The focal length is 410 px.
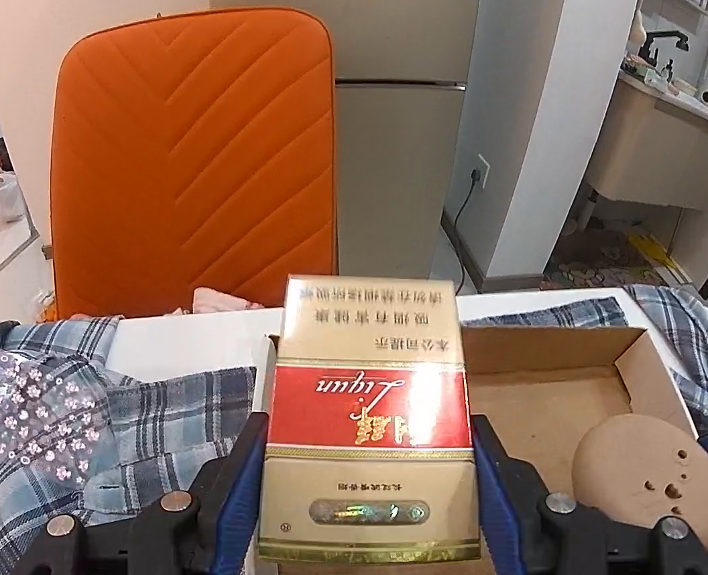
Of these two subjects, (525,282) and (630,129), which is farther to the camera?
(525,282)

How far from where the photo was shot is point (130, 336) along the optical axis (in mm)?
255

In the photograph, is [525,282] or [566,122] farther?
[525,282]

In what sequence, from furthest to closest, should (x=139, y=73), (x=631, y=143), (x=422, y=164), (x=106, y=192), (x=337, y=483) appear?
(x=631, y=143) → (x=422, y=164) → (x=106, y=192) → (x=139, y=73) → (x=337, y=483)

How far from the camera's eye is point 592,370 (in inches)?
9.36

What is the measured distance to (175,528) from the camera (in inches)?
2.50

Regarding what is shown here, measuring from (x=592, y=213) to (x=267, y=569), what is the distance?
1.988 metres

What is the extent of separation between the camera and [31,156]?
1.115 metres

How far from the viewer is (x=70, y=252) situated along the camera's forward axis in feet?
1.452

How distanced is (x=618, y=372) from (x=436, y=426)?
21.4 centimetres

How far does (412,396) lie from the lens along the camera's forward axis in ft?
0.358

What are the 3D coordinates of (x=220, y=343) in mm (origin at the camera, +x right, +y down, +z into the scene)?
(-86, 35, 254)

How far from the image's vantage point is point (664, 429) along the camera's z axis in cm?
14.2

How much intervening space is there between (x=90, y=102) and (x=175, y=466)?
40.4 cm

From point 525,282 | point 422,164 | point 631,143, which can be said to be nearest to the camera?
point 422,164

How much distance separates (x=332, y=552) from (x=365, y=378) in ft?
0.158

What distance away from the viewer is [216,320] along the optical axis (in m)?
0.271

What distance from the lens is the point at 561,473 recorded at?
19.3 centimetres

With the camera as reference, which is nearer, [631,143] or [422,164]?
[422,164]

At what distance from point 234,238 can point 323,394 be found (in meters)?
0.359

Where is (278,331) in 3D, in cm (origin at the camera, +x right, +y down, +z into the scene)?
(-5.0, 2.8, 26.6)

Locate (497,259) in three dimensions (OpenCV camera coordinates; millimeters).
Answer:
(463, -96, 1276)

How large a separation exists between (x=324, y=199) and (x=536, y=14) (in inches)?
35.69
